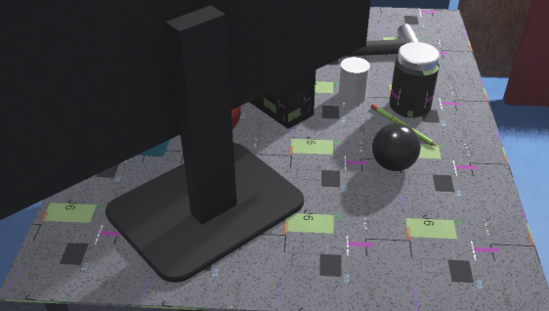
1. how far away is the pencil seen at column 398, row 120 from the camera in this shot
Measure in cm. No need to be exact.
Roughly 96 cm
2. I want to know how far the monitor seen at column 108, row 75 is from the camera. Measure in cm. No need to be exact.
Roughly 62 cm
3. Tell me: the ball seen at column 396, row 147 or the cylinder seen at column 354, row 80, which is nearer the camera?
The ball
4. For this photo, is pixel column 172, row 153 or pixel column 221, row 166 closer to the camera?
Pixel column 221, row 166
